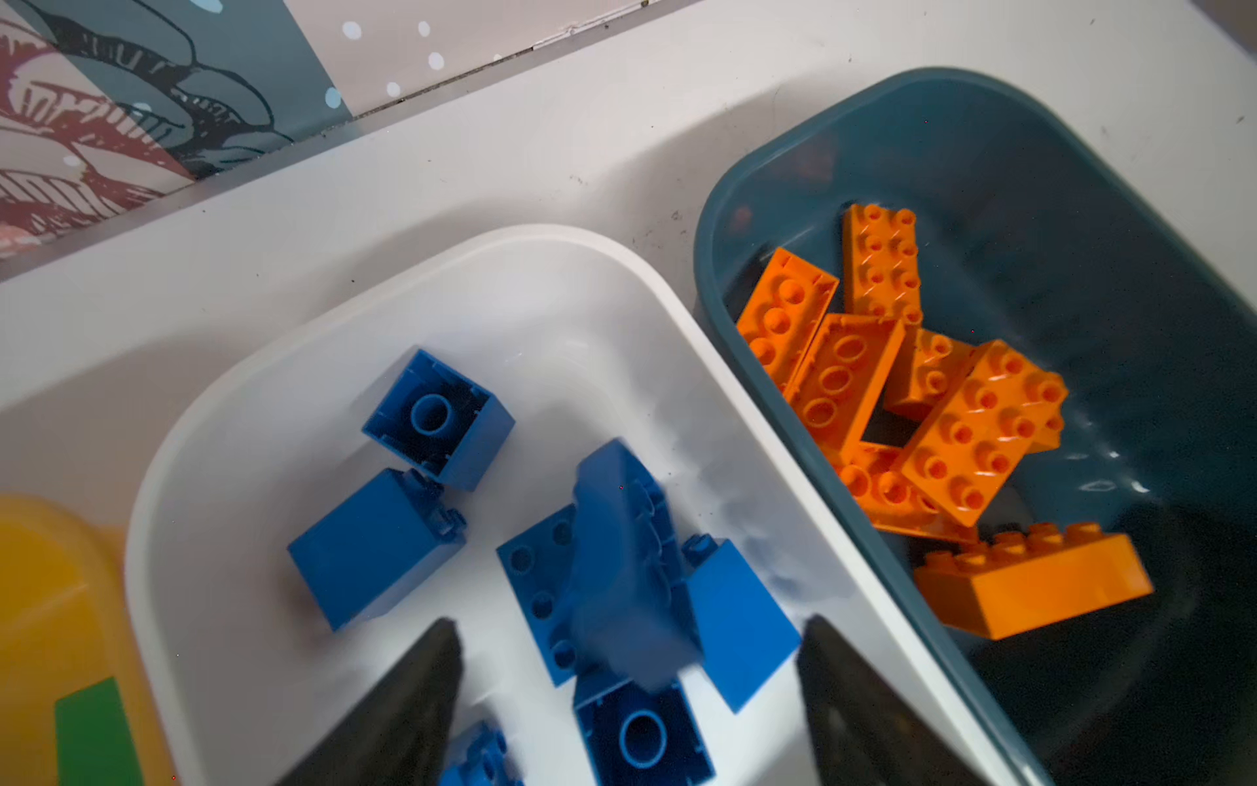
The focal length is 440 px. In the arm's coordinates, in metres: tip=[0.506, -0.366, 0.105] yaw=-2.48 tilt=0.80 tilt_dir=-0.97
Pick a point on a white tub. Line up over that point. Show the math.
White tub: pixel (544, 238)
Where the gripper would land: (608, 596)
Offset right in the image ≈ -0.025 m
Offset up in the image ≈ 0.107 m
Image right, in the arm's axes = (cos(yaw), sin(yaw)) = (cos(-2.48), sin(-2.48)) = (-0.789, -0.614)
Image up, in the arm's axes = (-sin(yaw), cos(yaw)) = (0.614, -0.789)
Move = offset right × image right + offset up × image up = -0.025 × (-0.789, -0.614) + 0.107 × (0.614, -0.789) = (0.085, -0.069) m
Target = tip + move = (0.506, -0.366) + (0.085, -0.069) = (0.591, -0.435) m
Distance to move = √(0.085² + (-0.069)²) = 0.109 m
Already lined up (within 0.02 m)? 0.109 ≥ 0.02, so no
